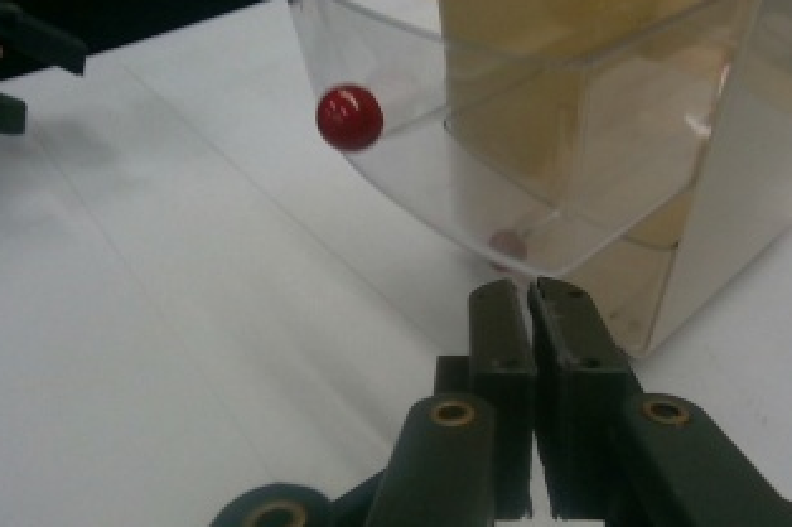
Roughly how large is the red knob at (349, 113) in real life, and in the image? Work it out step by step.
Actual size ≈ 1.5 cm
Opposite edges: (349, 86), (349, 150)
Apparent size = 150 - 86 = 64 px
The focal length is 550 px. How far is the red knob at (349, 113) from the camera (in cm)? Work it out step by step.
Distance = focal length * actual size / apparent size = 550 * 1.5 / 64 = 12.9 cm
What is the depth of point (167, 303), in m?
0.291
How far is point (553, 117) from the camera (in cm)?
11.0
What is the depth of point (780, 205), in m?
0.245
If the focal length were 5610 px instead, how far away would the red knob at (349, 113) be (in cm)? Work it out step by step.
Distance = focal length * actual size / apparent size = 5610 * 1.5 / 64 = 131.5 cm
